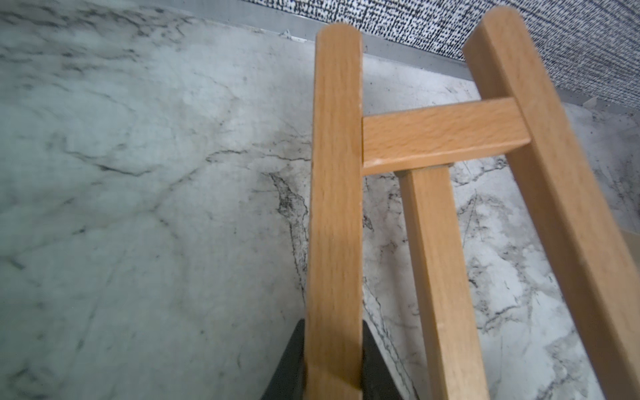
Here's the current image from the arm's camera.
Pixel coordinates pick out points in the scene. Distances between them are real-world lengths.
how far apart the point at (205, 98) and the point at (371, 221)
Looks like 4.1 in.
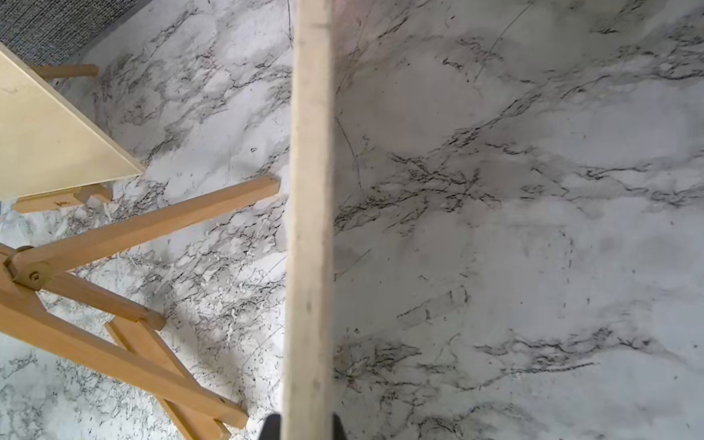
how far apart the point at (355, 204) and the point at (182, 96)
Looks like 11.7 in.
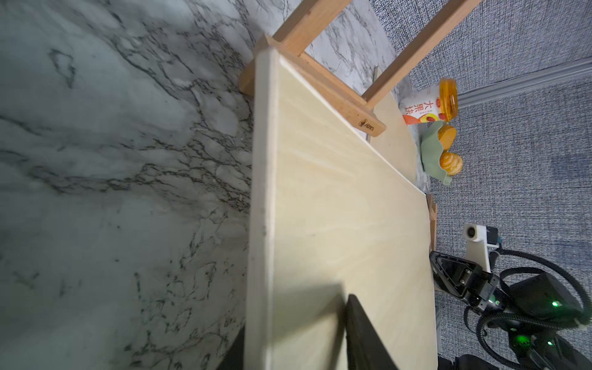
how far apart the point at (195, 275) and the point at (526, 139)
Looks like 37.8 in.
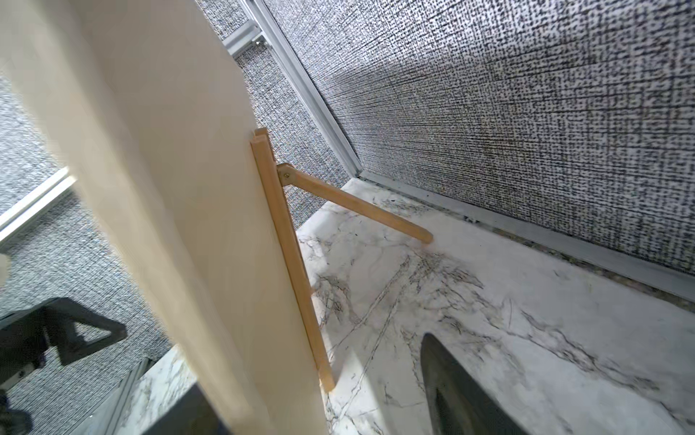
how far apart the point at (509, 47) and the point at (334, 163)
Looks like 19.3 in.
